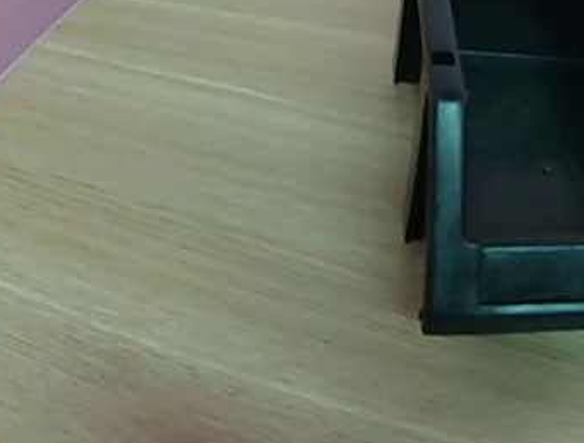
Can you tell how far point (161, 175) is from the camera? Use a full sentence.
The distance between the lens and point (161, 175) is 279 millimeters.
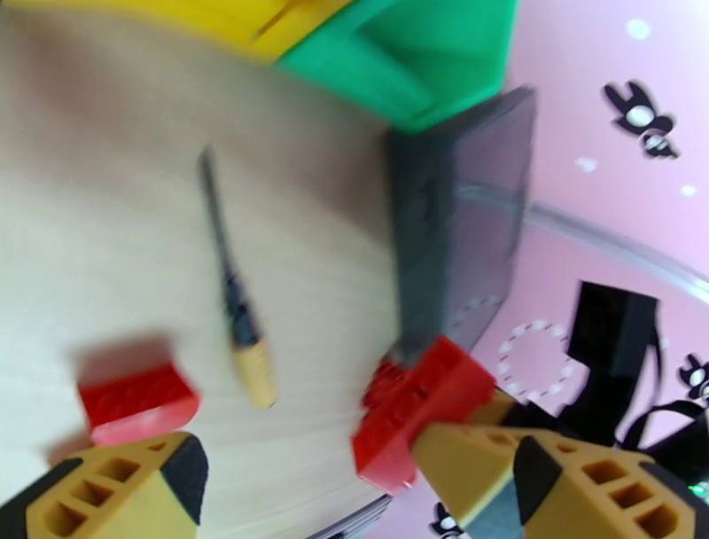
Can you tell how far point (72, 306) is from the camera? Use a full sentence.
The distance between the lens and point (72, 306) is 126 millimeters.
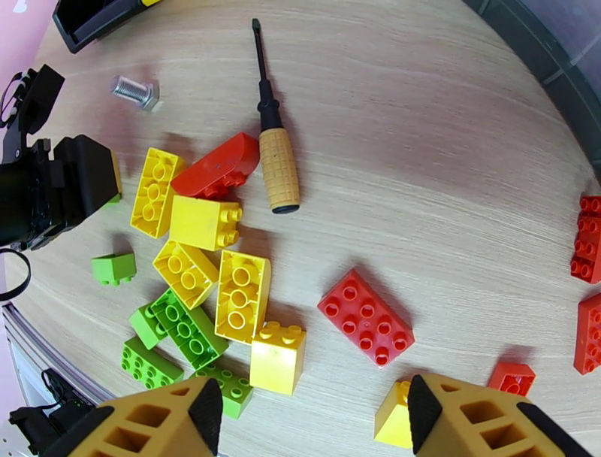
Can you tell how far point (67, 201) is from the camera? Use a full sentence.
The distance between the lens and point (67, 201) is 157 millimeters.
